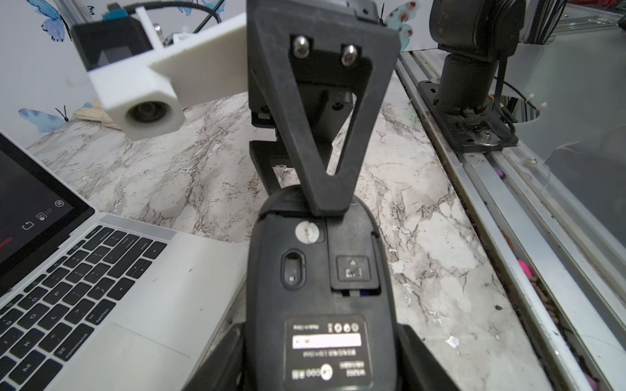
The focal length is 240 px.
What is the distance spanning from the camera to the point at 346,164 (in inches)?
3.62

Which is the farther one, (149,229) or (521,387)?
(149,229)

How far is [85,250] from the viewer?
23.7 centimetres

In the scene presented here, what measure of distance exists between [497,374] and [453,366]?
0.024 metres

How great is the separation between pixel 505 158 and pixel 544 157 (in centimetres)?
3.8

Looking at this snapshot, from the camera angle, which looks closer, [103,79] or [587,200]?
[103,79]

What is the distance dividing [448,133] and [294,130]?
0.283 meters

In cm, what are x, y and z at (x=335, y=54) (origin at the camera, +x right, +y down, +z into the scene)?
(0.9, -5.0, 9.1)

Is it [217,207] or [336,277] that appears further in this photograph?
[217,207]

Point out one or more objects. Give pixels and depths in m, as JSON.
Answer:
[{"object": "aluminium rail", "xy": [506, 206], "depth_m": 0.221}, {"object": "black mouse", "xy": [321, 297], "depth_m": 0.077}]

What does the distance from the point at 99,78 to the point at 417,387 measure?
0.156 m

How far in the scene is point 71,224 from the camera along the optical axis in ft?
0.829

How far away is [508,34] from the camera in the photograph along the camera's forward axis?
24.5 cm

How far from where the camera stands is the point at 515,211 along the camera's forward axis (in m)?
0.215

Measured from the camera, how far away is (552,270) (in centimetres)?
17.3

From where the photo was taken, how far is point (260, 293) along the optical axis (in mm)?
77

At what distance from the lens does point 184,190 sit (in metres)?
0.299

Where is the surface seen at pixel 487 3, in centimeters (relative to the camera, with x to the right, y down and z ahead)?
(17.4, -17.9, 23.6)
